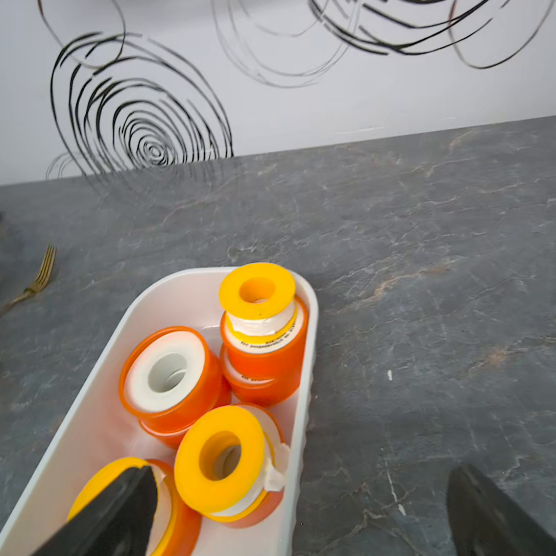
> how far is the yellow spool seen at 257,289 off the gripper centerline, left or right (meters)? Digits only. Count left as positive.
0.036
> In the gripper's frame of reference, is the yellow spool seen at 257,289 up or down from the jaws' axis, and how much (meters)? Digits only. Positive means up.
-0.035
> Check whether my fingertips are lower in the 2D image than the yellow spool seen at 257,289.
yes
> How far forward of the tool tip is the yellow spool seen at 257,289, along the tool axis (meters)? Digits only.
0.180
